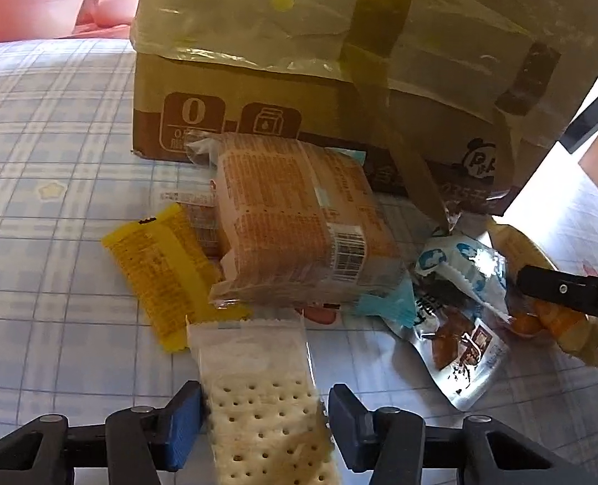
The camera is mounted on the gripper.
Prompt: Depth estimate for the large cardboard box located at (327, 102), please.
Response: 22.7 centimetres

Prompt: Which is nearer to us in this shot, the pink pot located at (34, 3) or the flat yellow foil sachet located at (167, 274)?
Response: The flat yellow foil sachet

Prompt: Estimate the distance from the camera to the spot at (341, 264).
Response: 18.1 centimetres

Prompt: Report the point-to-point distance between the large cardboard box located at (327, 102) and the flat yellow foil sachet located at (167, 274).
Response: 13.0 centimetres

